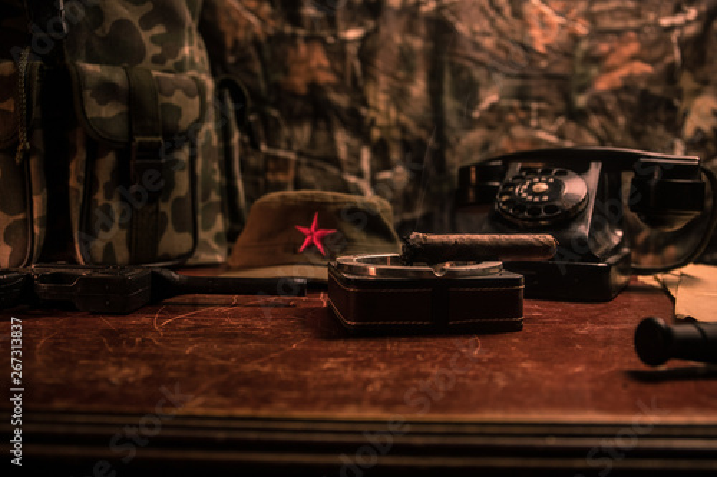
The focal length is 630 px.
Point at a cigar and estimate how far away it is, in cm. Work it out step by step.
Position in the image: (476, 248)
Opposite edges: (402, 251), (557, 247)
Span in the image = sqrt((557 - 402)**2 + (251 - 247)**2) = 155 px
Actual span ~ 12.5 cm
Depth = focal length * actual span / span in the image = 630 * 12.5 / 155 = 50.8 cm
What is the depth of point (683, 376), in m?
0.42
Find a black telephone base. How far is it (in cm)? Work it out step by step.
Position in the image: (575, 278)
Opposite edges: (505, 268), (630, 275)
Span in the image = sqrt((630 - 505)**2 + (275 - 268)**2) = 125 px
Actual span ~ 12.6 cm
Depth = focal length * actual span / span in the image = 630 * 12.6 / 125 = 63.5 cm
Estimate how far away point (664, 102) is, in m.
0.89
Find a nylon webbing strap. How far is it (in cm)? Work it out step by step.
Position in the image: (145, 164)
Opposite edges: (144, 69), (145, 262)
Span in the image = sqrt((145 - 144)**2 + (262 - 69)**2) = 193 px
Actual span ~ 22.4 cm
Depth = focal length * actual span / span in the image = 630 * 22.4 / 193 = 73.1 cm
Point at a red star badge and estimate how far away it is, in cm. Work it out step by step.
Position in the image: (314, 235)
Opposite edges: (304, 249), (317, 212)
Span in the image = sqrt((317 - 304)**2 + (249 - 212)**2) = 39 px
Actual span ~ 4.6 cm
Depth = focal length * actual span / span in the image = 630 * 4.6 / 39 = 74.3 cm
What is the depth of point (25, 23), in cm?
70.6
